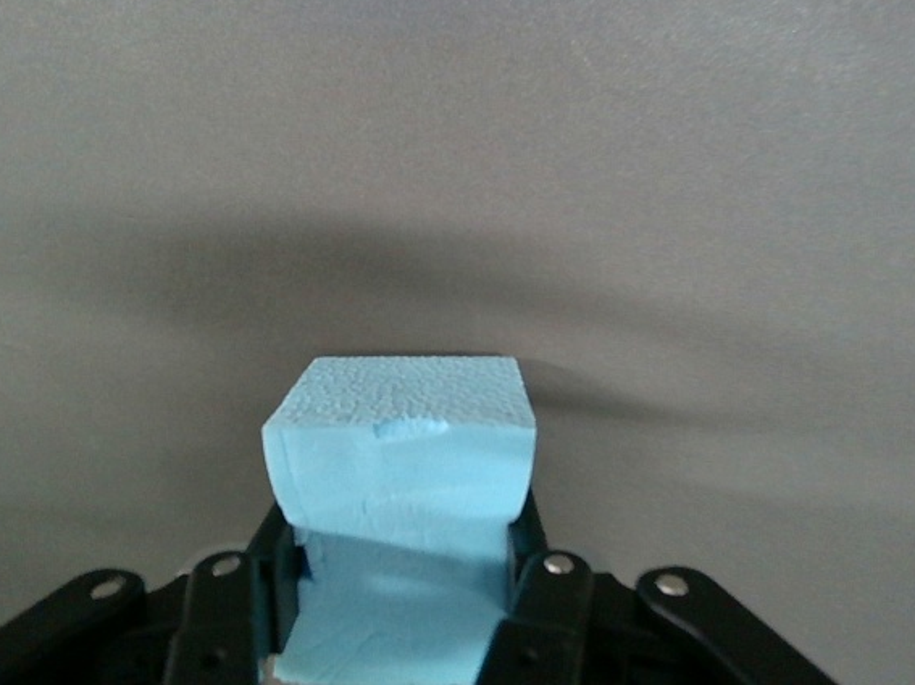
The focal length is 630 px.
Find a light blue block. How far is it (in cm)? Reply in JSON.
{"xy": [401, 458], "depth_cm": 13.1}
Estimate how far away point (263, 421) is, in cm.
21.0
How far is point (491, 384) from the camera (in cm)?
16.2
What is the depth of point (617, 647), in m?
0.10
